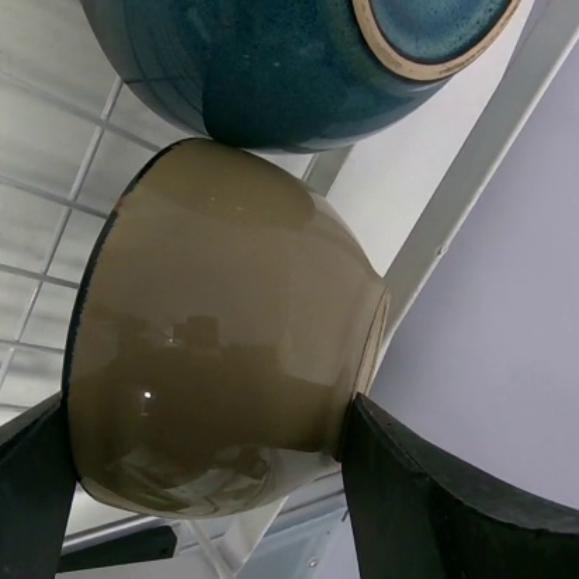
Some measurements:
camera range to the blue bowl at (x=294, y=76):
123mm.
the blue bowl at (x=294, y=76) horizontal side vs hand:
Right.
the tan bowl at (x=225, y=330) offset from gripper (L/R):
Right: 5mm.
